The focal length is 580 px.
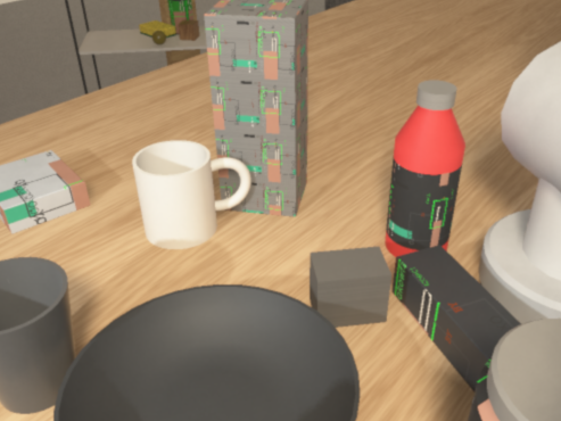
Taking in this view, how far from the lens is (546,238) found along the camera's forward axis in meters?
0.435

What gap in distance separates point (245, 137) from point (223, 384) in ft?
0.766

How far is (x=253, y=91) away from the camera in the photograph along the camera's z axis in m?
0.515

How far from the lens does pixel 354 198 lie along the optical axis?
607 millimetres

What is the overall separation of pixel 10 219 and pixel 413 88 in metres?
0.573

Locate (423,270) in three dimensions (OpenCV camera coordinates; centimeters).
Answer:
(11.1, 4.6, 44.6)

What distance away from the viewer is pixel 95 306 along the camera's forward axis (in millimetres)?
478

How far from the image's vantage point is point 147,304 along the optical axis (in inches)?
16.67

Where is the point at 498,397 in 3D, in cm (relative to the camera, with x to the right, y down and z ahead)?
(8.9, 7.6, 23.2)

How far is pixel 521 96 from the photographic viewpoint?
1.391ft

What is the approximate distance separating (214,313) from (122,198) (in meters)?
0.232

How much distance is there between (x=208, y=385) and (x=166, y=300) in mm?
69

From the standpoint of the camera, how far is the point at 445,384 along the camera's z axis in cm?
40.3

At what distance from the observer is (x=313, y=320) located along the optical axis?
41.1 cm

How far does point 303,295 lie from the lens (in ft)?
1.586

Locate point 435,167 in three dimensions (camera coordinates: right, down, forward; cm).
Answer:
(12.3, -3.4, 46.0)
